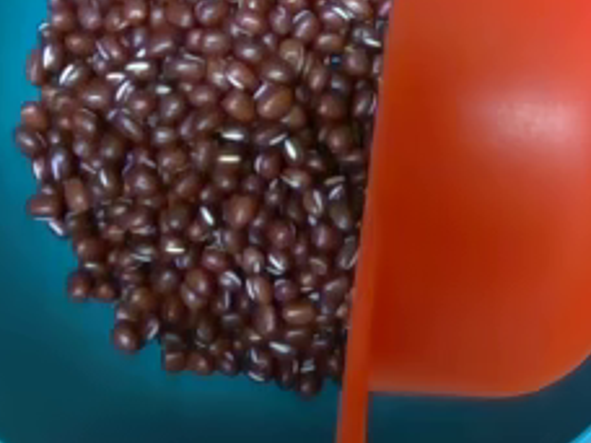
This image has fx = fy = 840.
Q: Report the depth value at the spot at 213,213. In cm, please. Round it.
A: 19 centimetres
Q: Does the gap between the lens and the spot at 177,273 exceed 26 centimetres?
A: No
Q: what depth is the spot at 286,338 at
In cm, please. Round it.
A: 20 centimetres
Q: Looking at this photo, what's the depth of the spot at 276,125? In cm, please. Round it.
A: 19 centimetres
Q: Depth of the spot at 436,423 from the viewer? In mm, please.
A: 172 millimetres
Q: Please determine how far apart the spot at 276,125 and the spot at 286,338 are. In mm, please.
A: 49 millimetres
